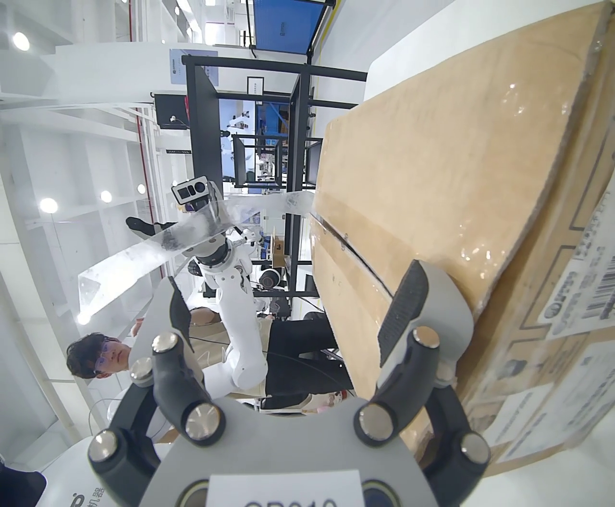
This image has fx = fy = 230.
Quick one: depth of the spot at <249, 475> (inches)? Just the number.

1.9

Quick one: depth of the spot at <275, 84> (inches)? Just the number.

133.1

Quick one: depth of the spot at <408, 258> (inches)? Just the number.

4.5

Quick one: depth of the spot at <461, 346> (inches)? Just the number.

2.9

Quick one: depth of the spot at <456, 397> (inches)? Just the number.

2.9

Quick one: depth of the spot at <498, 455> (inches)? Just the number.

4.8

